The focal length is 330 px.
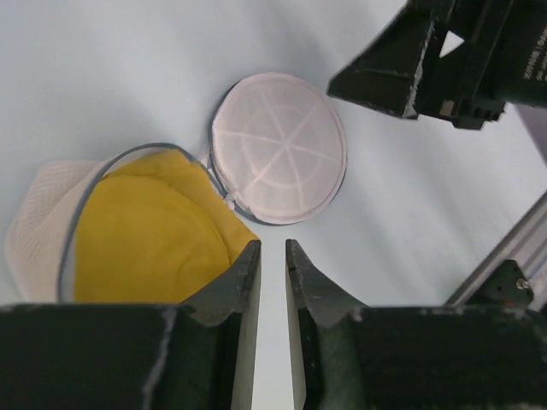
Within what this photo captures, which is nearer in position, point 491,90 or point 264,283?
point 491,90

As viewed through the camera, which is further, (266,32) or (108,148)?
(266,32)

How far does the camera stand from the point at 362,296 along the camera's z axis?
1.234ft

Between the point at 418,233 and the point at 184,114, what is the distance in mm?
308

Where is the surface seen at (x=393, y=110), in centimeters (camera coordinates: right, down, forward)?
(7.1, -5.8, 19.8)

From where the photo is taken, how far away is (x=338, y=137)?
1.239 feet

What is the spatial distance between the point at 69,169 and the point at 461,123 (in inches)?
11.69

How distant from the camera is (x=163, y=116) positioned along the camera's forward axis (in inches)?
12.42

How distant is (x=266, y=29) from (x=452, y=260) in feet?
1.193

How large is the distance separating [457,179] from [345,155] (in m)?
0.181

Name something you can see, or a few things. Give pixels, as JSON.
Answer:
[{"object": "yellow bra", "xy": [145, 240]}]

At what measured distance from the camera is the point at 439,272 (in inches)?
16.44

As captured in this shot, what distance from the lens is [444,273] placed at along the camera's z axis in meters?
0.420

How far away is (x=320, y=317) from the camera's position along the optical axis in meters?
0.065

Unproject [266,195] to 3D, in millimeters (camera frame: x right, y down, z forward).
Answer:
(-9, -11, 333)

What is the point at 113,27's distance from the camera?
1.007 feet

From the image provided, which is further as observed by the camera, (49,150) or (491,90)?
(49,150)

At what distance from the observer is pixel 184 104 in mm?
323
